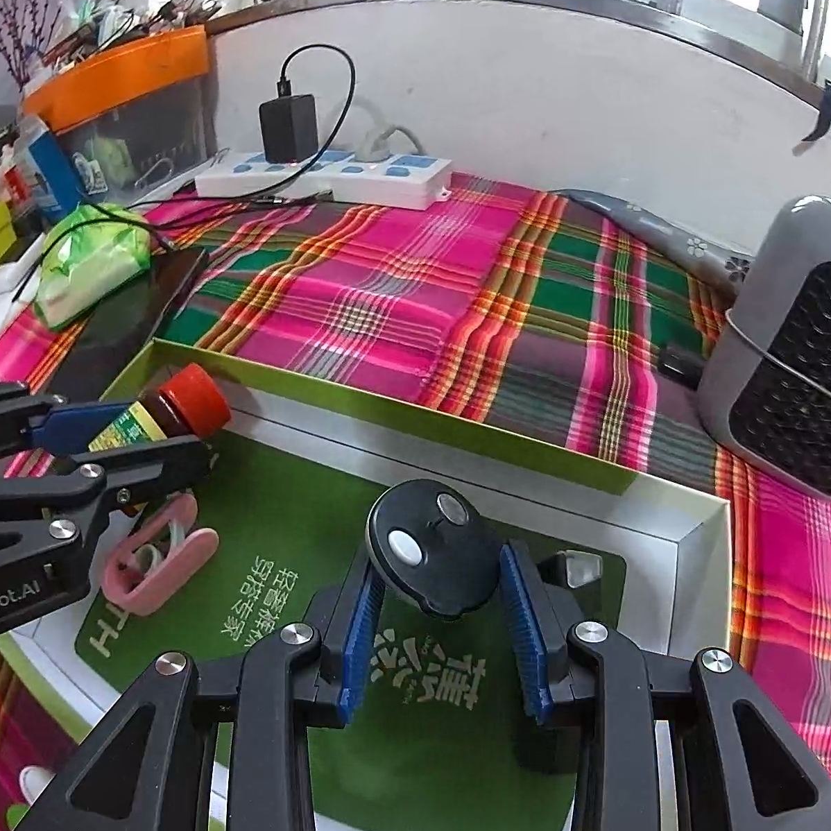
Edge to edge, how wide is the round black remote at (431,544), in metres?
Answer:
0.039 metres
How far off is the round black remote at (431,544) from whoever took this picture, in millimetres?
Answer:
106 millimetres
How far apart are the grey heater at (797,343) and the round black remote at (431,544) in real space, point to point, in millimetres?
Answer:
153 millimetres
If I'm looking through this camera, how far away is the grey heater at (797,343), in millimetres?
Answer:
117 millimetres
